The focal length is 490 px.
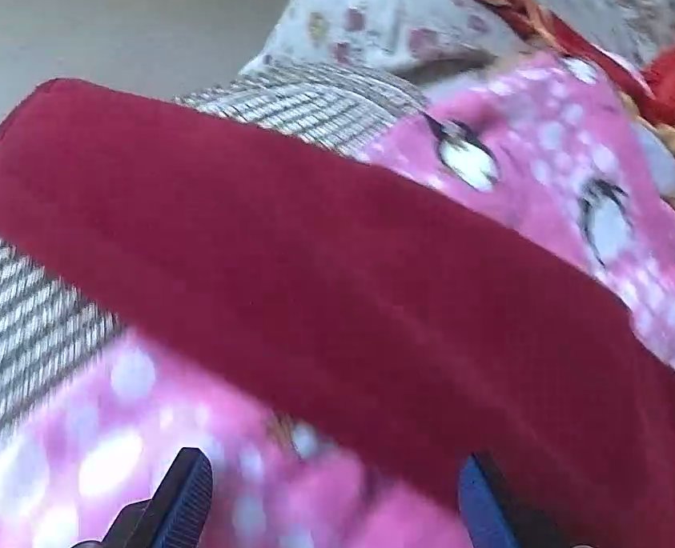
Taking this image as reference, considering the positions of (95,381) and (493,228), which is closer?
(95,381)

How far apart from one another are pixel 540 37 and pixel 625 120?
9.4 centimetres

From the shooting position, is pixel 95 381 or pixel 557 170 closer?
pixel 95 381

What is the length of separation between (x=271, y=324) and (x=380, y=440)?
0.05m

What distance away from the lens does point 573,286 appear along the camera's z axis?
7.36 inches

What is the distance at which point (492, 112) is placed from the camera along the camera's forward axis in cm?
24.2

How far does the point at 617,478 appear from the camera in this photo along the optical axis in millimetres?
182

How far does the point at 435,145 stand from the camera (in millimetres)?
215

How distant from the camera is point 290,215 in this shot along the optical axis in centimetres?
15.1

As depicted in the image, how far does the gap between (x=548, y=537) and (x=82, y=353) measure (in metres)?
0.12

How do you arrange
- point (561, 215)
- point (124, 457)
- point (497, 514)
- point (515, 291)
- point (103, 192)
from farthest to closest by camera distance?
1. point (561, 215)
2. point (515, 291)
3. point (103, 192)
4. point (124, 457)
5. point (497, 514)

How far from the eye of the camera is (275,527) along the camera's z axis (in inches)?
4.64

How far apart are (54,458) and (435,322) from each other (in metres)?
0.12

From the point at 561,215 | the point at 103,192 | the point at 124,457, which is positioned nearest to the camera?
the point at 124,457

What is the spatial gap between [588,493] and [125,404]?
0.18m

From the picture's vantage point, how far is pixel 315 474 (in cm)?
12.9

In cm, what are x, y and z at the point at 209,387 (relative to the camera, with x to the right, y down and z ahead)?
(-3.4, 3.0, 12.6)

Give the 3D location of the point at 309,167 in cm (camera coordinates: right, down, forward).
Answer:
(-0.9, -3.6, 16.4)

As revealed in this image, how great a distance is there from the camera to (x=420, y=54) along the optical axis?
0.29 m

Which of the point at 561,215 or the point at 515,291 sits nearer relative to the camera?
the point at 515,291

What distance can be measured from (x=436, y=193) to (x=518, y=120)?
10.6 centimetres

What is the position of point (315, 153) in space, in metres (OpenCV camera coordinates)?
(-0.007, -0.043, 0.169)

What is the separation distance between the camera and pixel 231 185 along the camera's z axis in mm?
147
